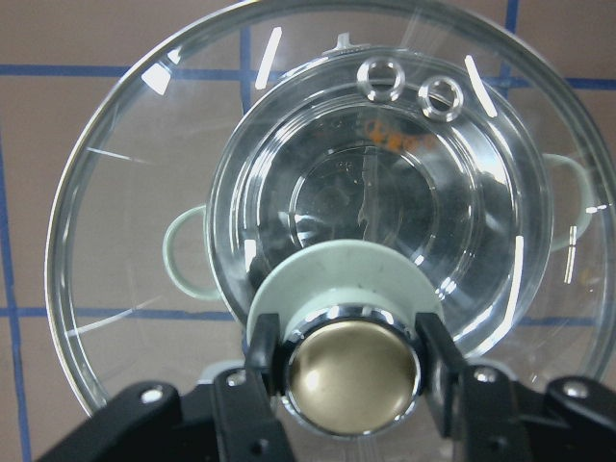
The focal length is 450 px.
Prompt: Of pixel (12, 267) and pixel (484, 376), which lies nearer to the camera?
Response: pixel (484, 376)

